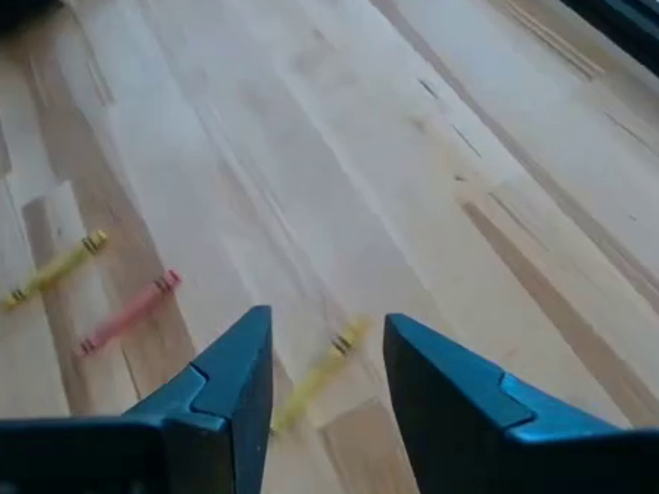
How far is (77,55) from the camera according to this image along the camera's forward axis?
0.409 meters

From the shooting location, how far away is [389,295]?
0.274 metres

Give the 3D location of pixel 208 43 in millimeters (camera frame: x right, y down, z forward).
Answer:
(-98, -165, 381)

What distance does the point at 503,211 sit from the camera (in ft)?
0.923

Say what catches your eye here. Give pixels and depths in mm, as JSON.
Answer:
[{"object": "loose yellow crayon", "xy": [316, 376], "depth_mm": 264}]

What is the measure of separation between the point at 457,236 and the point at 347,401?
0.366 ft

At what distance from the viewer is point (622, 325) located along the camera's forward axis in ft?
0.811

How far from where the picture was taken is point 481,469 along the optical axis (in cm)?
6.6

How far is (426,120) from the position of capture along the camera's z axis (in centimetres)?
31.5

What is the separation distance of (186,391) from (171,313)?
24.3 centimetres

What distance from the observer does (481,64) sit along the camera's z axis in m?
0.324

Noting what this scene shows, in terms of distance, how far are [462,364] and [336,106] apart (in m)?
0.278

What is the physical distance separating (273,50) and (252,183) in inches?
4.58

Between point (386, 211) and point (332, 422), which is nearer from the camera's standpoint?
point (332, 422)

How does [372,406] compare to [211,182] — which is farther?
[211,182]

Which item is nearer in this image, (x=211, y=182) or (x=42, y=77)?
(x=211, y=182)

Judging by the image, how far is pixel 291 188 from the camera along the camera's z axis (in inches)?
12.37

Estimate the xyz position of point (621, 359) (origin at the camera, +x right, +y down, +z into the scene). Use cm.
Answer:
(14.1, 5.4, 24.2)
